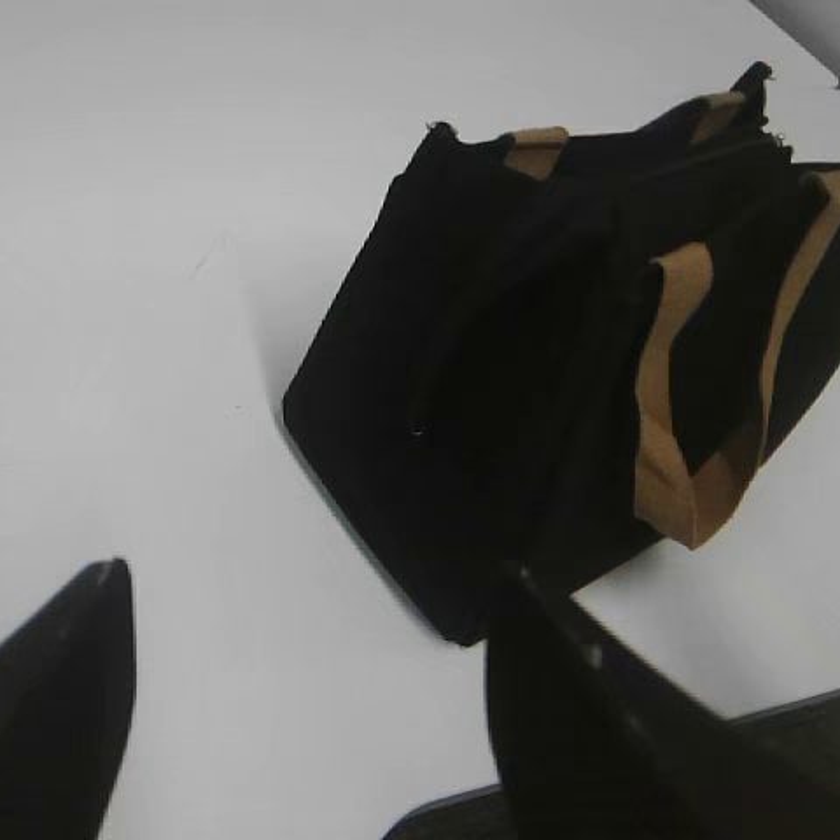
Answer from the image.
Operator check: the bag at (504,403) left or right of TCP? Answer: Hmm, right.
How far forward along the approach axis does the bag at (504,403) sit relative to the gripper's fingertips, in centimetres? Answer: It's 19 centimetres.
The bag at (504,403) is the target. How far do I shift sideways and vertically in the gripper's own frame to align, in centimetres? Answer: It's 7 centimetres to the right and 4 centimetres down.
